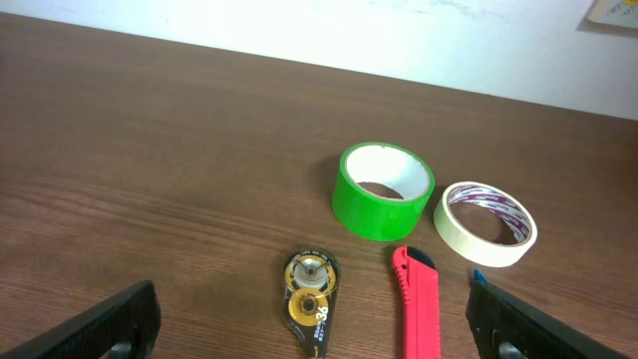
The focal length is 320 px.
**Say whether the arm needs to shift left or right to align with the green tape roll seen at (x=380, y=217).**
right

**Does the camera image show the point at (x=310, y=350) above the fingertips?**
no

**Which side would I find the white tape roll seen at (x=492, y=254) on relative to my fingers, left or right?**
right

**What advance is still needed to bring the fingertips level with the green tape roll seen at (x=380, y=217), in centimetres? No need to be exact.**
17

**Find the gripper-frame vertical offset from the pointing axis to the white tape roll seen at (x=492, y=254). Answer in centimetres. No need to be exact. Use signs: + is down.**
11

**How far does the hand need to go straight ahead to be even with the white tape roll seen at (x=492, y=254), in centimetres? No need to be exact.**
16

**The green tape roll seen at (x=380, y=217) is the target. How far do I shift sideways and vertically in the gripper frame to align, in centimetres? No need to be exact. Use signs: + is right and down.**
5, 8

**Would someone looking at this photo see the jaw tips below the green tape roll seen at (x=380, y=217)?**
yes

